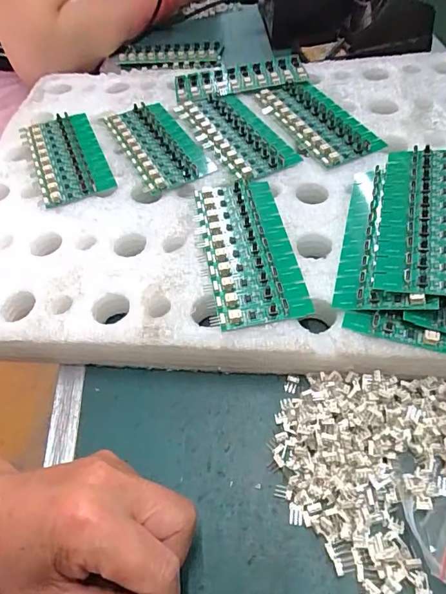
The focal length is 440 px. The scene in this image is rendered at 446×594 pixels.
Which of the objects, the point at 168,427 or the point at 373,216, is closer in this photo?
the point at 168,427

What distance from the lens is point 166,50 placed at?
601mm

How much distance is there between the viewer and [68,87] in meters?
0.51

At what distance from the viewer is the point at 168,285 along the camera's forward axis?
31.2 centimetres

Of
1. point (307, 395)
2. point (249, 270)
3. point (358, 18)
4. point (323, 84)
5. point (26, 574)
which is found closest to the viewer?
point (26, 574)

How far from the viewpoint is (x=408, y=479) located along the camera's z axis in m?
0.24

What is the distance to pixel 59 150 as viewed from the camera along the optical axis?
1.381 ft

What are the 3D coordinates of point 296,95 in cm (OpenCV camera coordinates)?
(7.3, -20.1, 43.8)

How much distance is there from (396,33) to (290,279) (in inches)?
15.24

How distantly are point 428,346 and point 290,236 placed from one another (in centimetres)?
12.5

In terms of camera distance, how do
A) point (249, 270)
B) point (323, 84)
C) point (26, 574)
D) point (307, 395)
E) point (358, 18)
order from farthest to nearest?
1. point (358, 18)
2. point (323, 84)
3. point (249, 270)
4. point (307, 395)
5. point (26, 574)

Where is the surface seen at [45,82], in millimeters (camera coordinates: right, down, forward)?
(-207, -249, 511)

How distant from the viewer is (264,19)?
64.8cm

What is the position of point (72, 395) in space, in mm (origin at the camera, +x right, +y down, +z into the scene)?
(-104, 68, 303)

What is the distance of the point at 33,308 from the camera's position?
310 millimetres

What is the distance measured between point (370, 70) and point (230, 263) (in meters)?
0.31

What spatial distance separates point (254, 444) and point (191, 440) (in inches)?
1.58

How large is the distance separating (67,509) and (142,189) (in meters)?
0.26

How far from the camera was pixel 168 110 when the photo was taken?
0.46 meters

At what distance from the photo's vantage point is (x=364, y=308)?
0.912 feet

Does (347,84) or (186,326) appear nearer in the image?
(186,326)

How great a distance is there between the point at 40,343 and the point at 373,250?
23.2 cm
